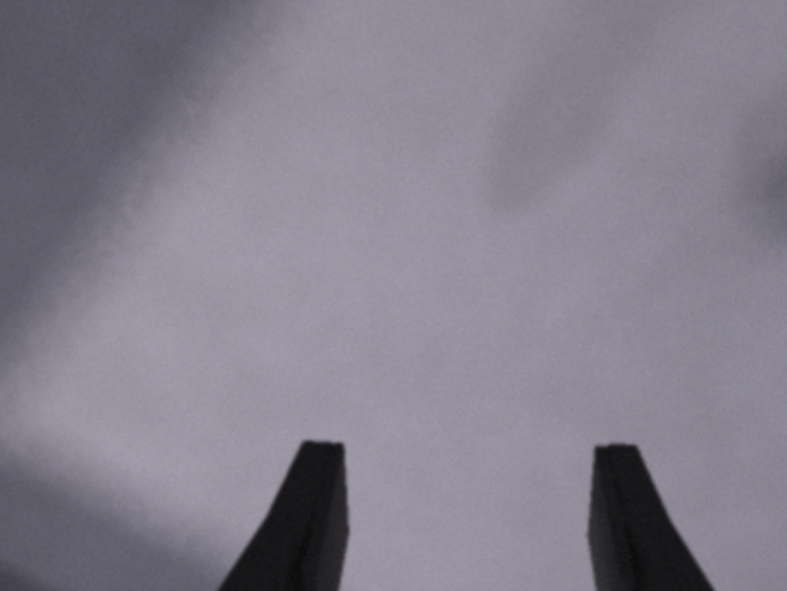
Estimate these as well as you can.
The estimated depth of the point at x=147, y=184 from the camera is 183 millimeters.
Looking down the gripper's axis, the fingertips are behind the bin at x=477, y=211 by 62 millimeters.
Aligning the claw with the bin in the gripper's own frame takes 1 millimeter right and 21 millimeters up.
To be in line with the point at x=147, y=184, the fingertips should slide 65 millimeters left.
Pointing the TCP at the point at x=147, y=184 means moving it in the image up.
